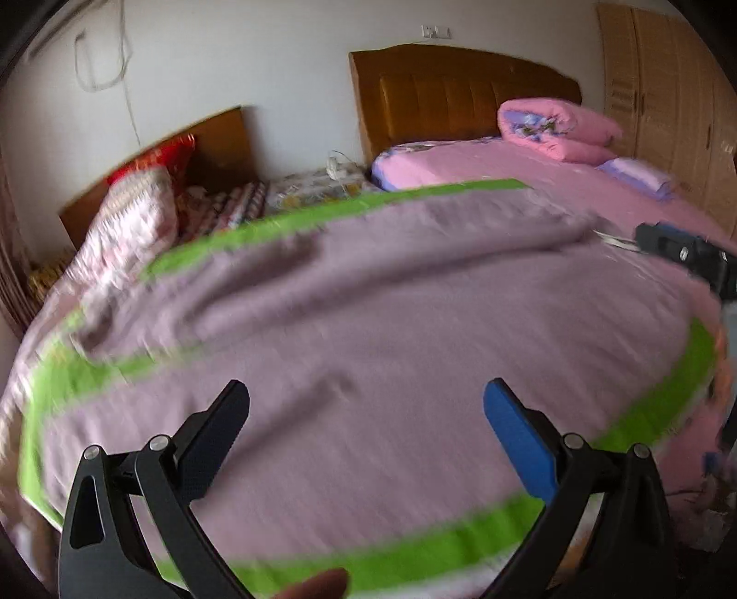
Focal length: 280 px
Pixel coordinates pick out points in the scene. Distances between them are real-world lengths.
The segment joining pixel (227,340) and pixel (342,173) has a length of 121 cm.
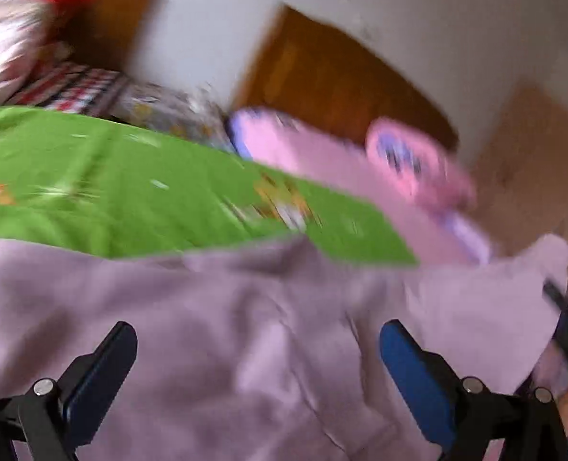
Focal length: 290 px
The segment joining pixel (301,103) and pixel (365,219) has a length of 109 cm.
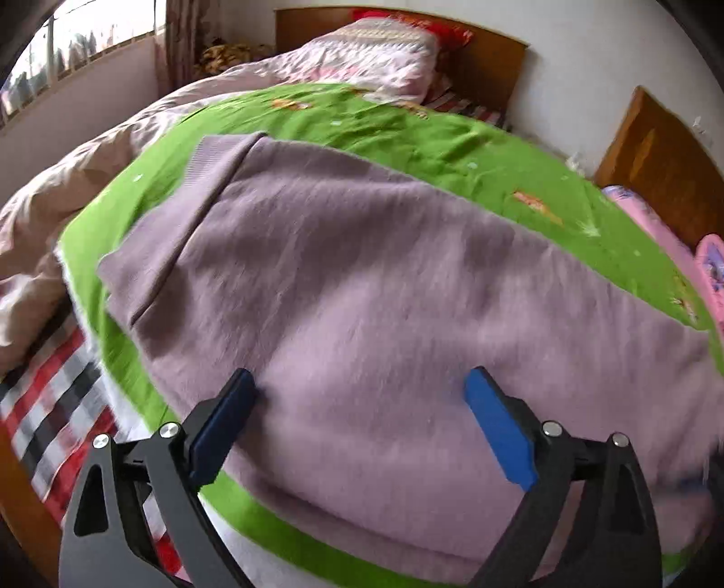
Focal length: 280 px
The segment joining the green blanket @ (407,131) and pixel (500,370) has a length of 26 cm.
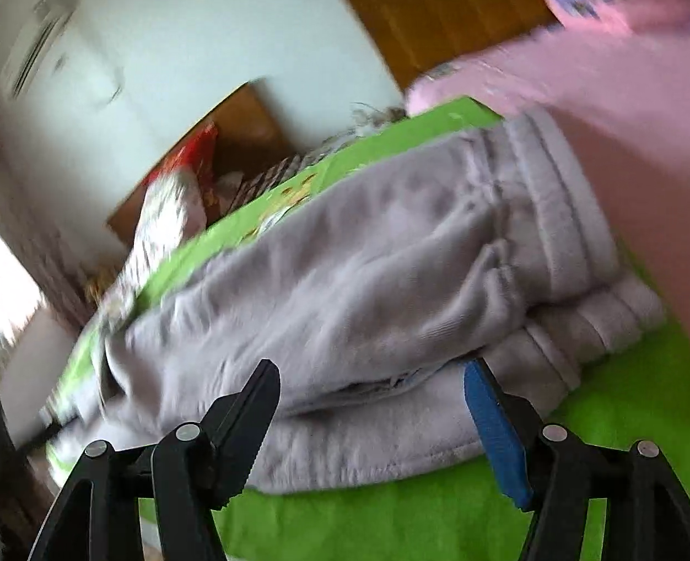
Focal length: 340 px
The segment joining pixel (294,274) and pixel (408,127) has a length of 33 cm.
